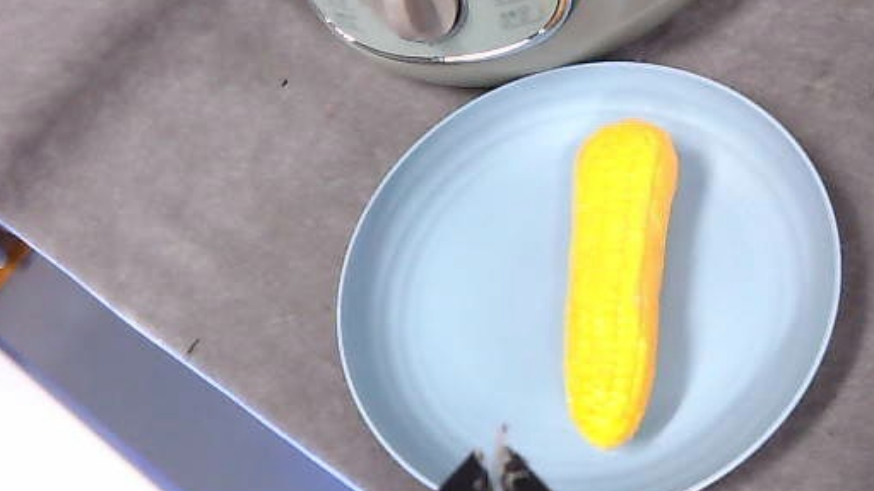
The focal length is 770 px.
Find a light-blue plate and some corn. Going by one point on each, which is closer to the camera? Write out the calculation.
Light-blue plate: pixel (455, 264), depth ≈ 34.9 cm
Corn: pixel (626, 165), depth ≈ 29.9 cm
Depths: 29.9 < 34.9
Closer: corn
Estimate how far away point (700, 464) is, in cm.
27.4
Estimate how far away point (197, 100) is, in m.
0.449
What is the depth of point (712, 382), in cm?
29.3
